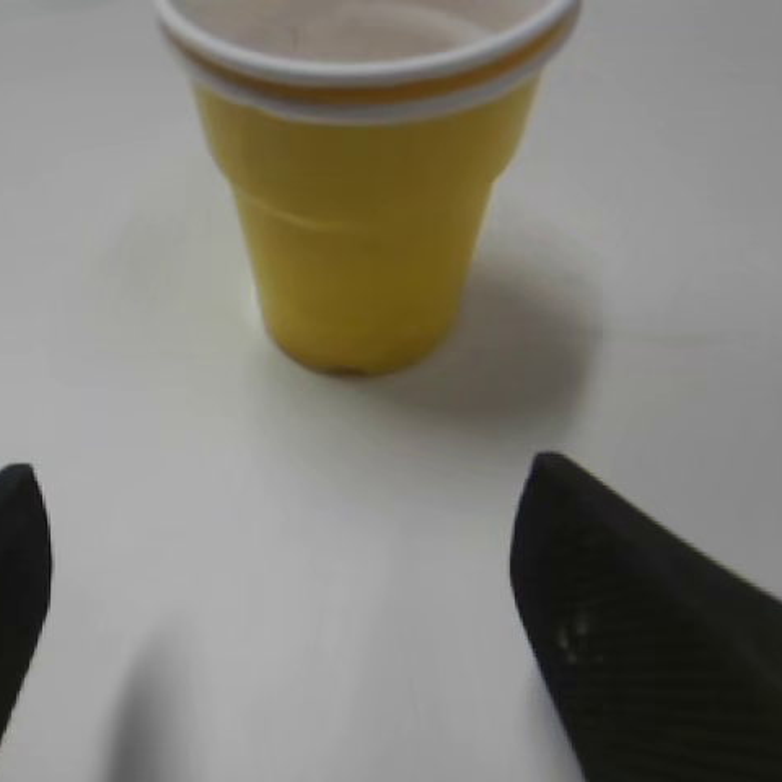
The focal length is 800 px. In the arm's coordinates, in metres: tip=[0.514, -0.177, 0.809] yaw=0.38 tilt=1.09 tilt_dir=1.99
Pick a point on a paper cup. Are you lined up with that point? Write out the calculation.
Paper cup: pixel (360, 163)
Where the gripper would land if lowered straight down: (298, 615)
Offset right in the picture ≈ 0.013 m
Offset up in the picture ≈ 0.044 m
Picture right, in the arm's axes = (cos(yaw), sin(yaw)) = (cos(0.38), sin(0.38)) = (0.929, 0.371)
Picture up, in the arm's axes = (-sin(yaw), cos(yaw)) = (-0.371, 0.929)
Move = offset right · picture right + offset up · picture up = 0.013 · (0.929, 0.371) + 0.044 · (-0.371, 0.929) = (-0.004, 0.046) m
New position = tip + move = (0.514, -0.177) + (-0.004, 0.046) = (0.510, -0.131) m
Length of the move = √((-0.004)² + 0.046²) = 0.046 m
Lined up (within 0.02 m)? 0.046 ≥ 0.02, so no
